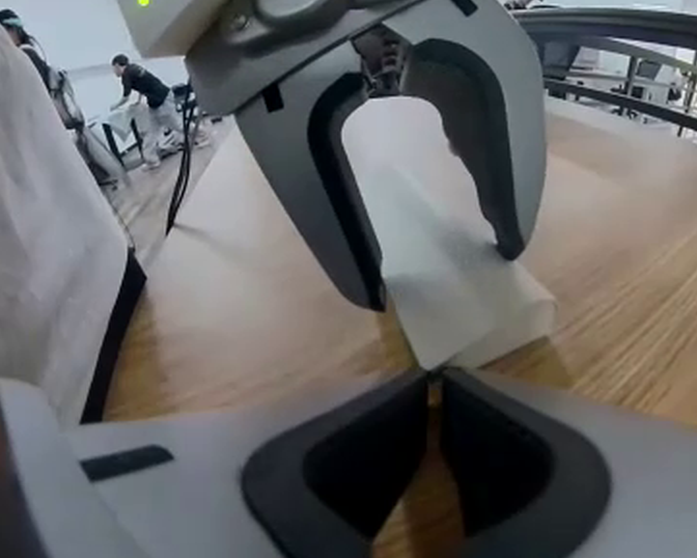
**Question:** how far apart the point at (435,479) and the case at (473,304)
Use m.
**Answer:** 0.068 m

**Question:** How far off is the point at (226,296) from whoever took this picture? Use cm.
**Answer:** 18.9 cm

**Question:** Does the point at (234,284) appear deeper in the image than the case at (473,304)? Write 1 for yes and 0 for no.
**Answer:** 1

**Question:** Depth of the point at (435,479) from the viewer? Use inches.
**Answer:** 3.6 in

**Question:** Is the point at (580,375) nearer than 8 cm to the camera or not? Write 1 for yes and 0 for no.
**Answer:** 0

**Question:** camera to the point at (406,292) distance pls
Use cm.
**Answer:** 13.4 cm

